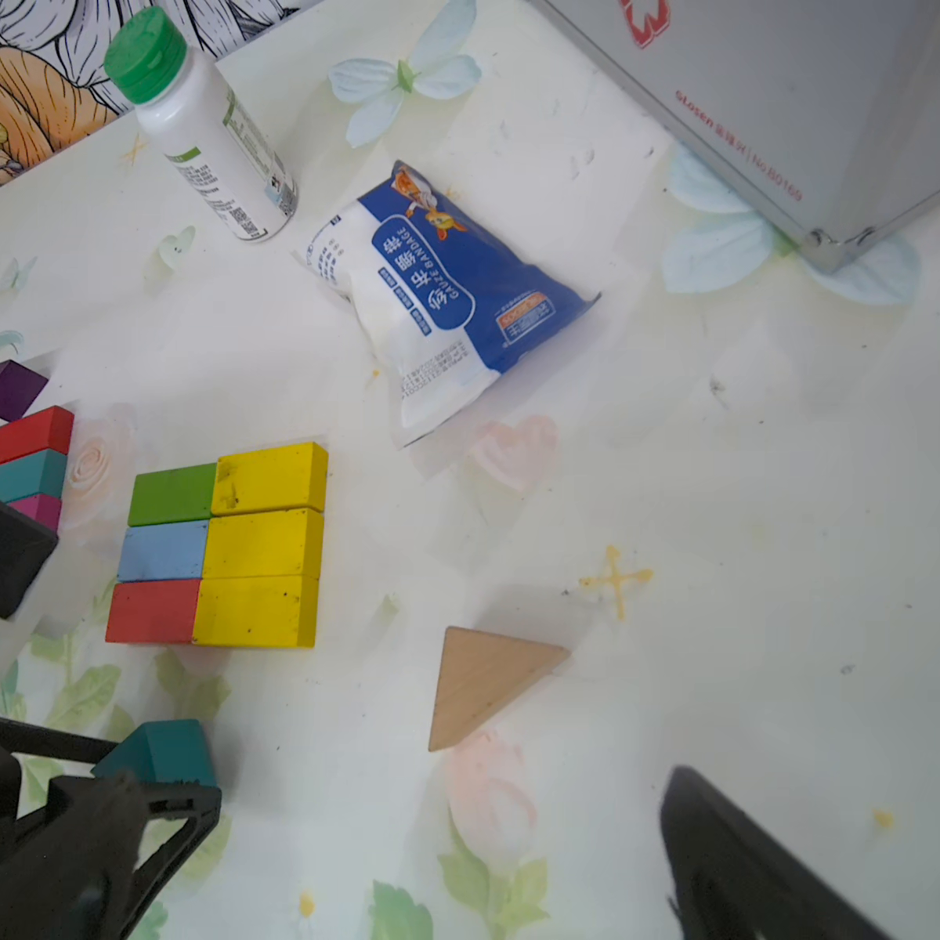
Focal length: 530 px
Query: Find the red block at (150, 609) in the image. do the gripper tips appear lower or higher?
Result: lower
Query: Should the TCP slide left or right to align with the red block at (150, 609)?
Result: left
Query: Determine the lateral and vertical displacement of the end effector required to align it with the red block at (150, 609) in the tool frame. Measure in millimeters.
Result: 132 millimeters to the left / 86 millimeters down
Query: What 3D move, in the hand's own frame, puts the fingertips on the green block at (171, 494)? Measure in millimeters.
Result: 129 millimeters to the left / 44 millimeters down / 196 millimeters forward
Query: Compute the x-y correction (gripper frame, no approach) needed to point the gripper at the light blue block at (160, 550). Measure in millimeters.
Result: 131 millimeters to the left / 65 millimeters down
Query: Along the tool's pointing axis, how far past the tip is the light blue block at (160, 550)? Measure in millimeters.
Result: approx. 176 millimeters
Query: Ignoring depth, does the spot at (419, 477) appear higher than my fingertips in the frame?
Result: yes
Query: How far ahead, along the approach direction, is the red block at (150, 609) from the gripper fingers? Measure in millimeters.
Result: approx. 156 millimeters
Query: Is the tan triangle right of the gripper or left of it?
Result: right
